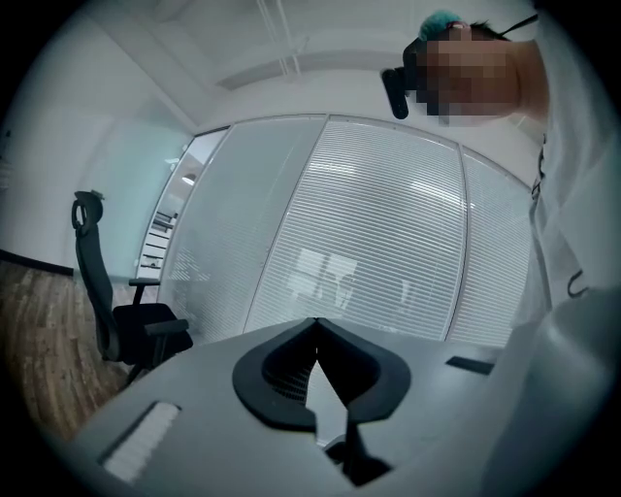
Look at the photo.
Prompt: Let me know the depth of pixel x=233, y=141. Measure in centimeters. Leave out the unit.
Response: 124.1

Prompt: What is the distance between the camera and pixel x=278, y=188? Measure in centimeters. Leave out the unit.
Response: 95.1

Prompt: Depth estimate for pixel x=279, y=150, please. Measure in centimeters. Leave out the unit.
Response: 103.6

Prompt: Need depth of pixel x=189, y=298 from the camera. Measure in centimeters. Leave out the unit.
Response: 95.8

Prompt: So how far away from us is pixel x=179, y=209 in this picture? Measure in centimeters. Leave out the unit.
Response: 120.5

